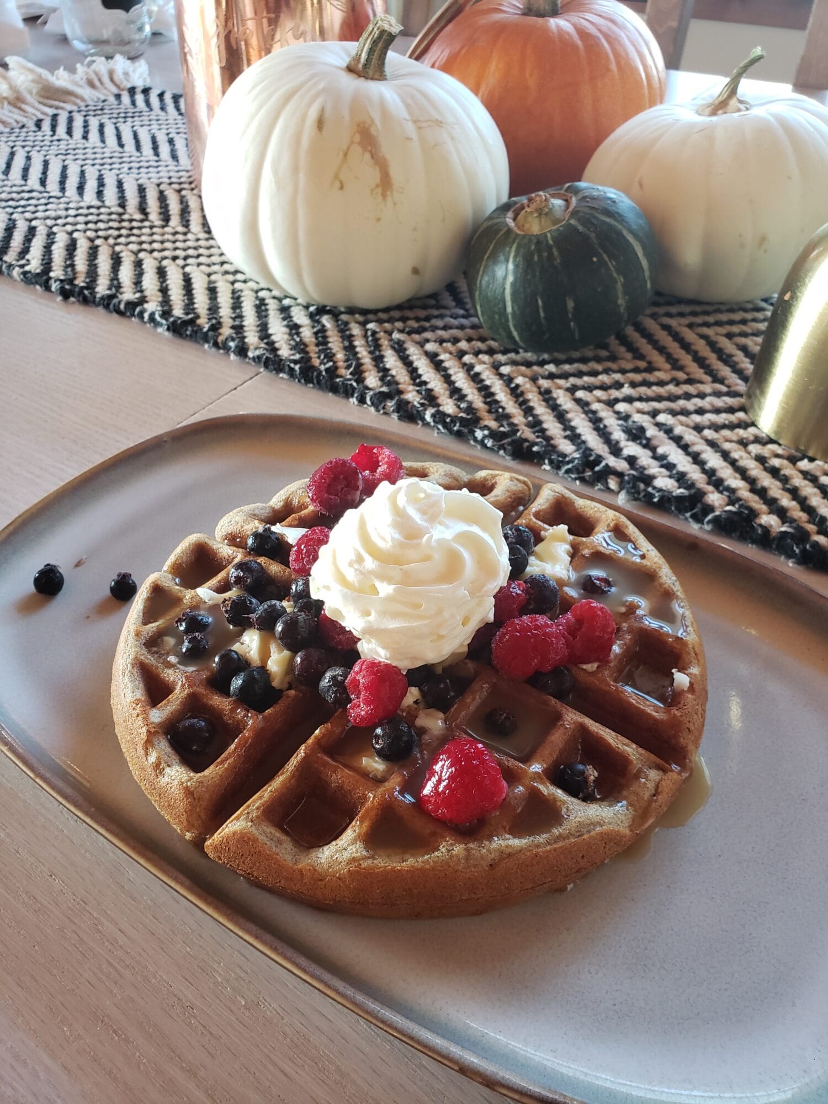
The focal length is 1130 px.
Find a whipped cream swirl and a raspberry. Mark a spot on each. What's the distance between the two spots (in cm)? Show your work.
Whipped cream swirl: pixel (414, 572), depth ≈ 33.8 cm
Raspberry: pixel (462, 783), depth ≈ 31.6 cm
Difference in the image plane ≈ 6.0 cm
Depth difference = 33.8 - 31.6 = 2.2 cm
Distance = √(difference in the image plane² + depth difference²) = √(6.0² + 2.2²) = 6.4 cm
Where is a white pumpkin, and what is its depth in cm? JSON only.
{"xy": [350, 172], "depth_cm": 52.8}
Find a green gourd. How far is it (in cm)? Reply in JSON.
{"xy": [561, 267], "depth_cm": 50.6}
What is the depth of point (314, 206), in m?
0.533
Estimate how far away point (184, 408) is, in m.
0.528
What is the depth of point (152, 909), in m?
0.321
